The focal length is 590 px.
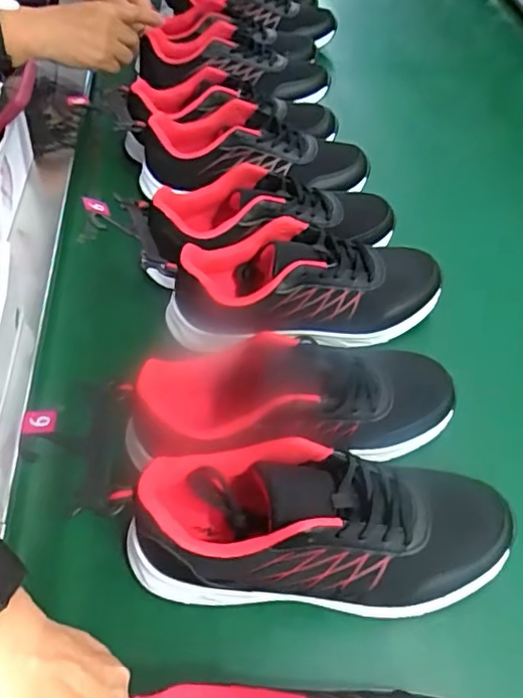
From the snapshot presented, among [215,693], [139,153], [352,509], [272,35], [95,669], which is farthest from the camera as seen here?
[272,35]

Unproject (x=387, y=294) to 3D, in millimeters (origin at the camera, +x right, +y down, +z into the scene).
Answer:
(119, -51, 552)

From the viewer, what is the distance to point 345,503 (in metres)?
0.387

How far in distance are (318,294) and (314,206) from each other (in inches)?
4.61

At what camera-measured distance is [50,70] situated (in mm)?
853

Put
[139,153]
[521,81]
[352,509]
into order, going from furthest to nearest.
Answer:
[521,81] > [139,153] > [352,509]

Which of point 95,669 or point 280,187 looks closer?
point 95,669

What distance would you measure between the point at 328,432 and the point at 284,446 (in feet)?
0.189

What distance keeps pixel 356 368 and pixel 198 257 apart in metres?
0.189

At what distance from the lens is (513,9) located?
123.6 cm

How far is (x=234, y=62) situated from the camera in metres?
0.772

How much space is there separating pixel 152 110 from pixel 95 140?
0.107 meters

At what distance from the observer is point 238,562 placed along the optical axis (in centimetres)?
36.6

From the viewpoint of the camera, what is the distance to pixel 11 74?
68.1 cm

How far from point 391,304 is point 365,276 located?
3.8 centimetres

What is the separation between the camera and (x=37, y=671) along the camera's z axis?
0.756 feet

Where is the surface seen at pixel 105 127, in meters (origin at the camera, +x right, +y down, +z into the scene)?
(-0.200, -0.283, 0.750)

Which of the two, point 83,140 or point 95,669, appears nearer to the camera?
point 95,669

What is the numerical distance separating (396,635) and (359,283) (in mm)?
292

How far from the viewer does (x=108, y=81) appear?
28.31 inches

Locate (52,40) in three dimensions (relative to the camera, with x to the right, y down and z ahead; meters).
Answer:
(-0.246, -0.363, 0.692)

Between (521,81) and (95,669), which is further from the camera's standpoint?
(521,81)

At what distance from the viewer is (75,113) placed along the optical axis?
0.749 m
